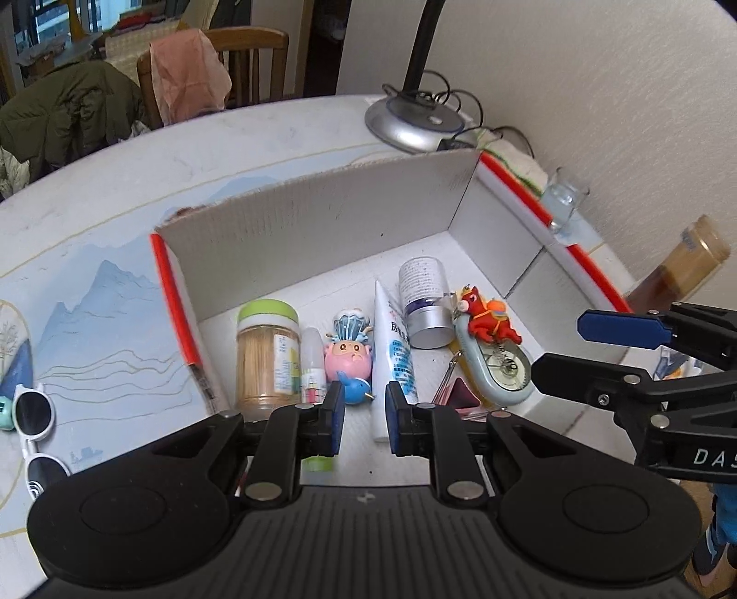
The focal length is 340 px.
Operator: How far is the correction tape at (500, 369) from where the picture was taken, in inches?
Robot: Approx. 9.3 inches
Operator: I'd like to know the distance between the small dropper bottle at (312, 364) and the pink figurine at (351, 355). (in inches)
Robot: Approx. 1.1 inches
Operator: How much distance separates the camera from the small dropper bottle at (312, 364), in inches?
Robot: Approx. 9.3 inches
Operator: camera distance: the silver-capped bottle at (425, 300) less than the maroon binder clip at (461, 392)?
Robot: No
